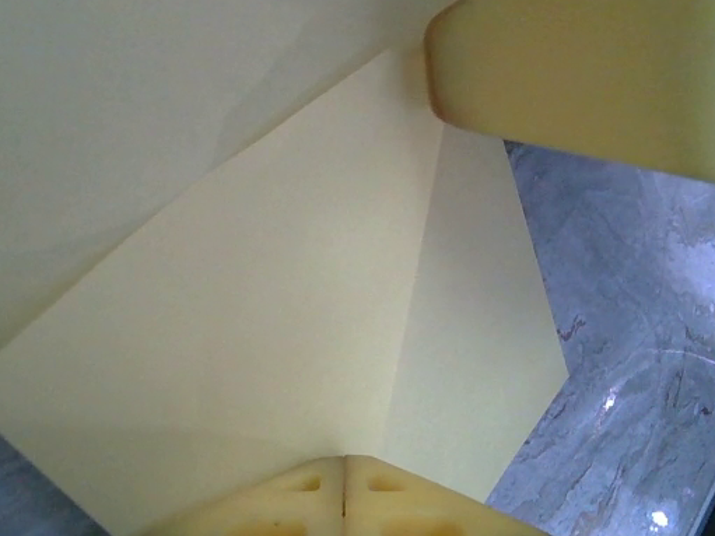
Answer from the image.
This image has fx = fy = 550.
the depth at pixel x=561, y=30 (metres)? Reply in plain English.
Pixel x=561, y=30 sits about 0.067 metres away.
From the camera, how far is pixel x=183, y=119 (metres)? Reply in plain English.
That's 0.069 metres.
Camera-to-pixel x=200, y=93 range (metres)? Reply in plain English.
I'd say 0.071 metres.
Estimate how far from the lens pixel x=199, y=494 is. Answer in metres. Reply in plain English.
Pixel x=199, y=494 sits about 0.076 metres away.
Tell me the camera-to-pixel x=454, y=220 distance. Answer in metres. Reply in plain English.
That's 0.107 metres.
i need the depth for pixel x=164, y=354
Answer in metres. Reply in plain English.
It's about 0.070 metres away.
